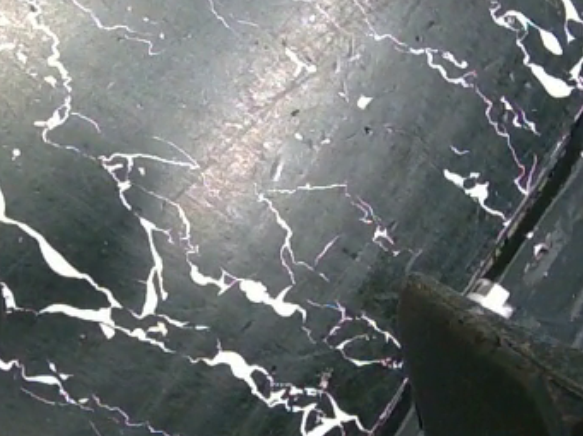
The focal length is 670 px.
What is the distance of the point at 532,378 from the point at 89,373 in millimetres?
223

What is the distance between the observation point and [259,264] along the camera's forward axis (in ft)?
0.974

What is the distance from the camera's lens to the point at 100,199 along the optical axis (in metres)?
0.269

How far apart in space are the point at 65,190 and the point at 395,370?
175 millimetres

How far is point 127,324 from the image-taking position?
0.280m

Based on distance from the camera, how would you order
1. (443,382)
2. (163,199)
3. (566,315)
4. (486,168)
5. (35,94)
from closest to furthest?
(443,382) < (35,94) < (163,199) < (486,168) < (566,315)

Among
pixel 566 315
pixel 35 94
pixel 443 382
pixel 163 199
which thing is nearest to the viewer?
pixel 443 382

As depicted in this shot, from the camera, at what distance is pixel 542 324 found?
0.356m

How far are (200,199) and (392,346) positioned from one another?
0.117m

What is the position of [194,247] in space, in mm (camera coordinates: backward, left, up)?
(-286, 42, -12)

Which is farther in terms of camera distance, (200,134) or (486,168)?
(486,168)

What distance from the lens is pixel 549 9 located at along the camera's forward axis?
0.330m

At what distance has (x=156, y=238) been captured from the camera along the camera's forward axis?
0.917 ft

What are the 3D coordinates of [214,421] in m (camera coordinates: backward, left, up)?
(-0.300, 0.035, -0.091)

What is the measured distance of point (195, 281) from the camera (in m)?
0.288

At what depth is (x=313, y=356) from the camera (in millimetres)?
313

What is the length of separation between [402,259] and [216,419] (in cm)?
11.3

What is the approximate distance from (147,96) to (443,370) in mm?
185

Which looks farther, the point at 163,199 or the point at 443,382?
the point at 163,199

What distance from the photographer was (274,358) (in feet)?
1.004

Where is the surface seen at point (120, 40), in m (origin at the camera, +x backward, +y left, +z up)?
(-0.263, 0.069, 0.072)

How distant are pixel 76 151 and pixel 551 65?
0.226 meters

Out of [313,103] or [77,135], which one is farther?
[313,103]
